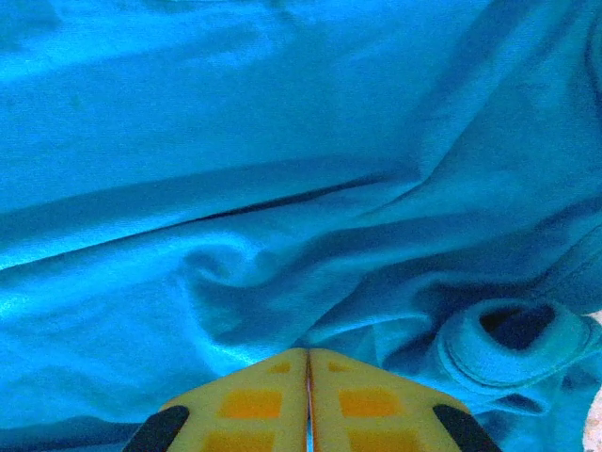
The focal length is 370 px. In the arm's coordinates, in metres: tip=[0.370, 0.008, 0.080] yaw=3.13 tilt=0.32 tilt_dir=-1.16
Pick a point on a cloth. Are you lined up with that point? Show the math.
Cloth: pixel (241, 183)
Going straight down, the gripper lands at: (326, 287)
Gap right in the image: about -0.037 m
Gap up in the image: about 0.044 m
Image right, in the arm's axes = (cos(yaw), sin(yaw)) = (cos(3.13), sin(3.13)) = (-1.000, 0.012)
Image up, in the arm's axes = (-sin(yaw), cos(yaw)) = (-0.012, -1.000)
Move = gap right * image right + gap up * image up = -0.037 * (-1.000, 0.012) + 0.044 * (-0.012, -1.000) = (0.036, -0.044) m
Goal = tip + move = (0.370, 0.008) + (0.036, -0.044) = (0.406, -0.036) m
Length of the move = sqrt(0.036^2 + (-0.044)^2) = 0.057 m
Lined up (within 0.02 m)? 0.057 >= 0.02, so no
